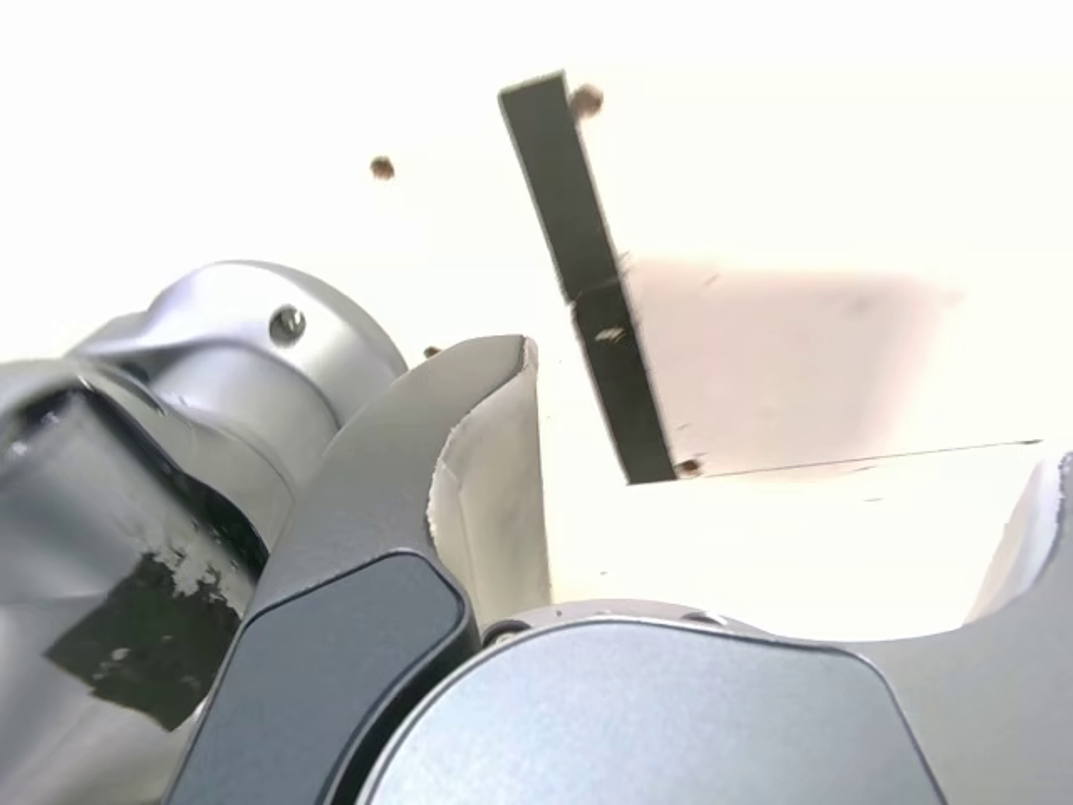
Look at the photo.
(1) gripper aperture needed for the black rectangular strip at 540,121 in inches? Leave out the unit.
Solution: 0.7
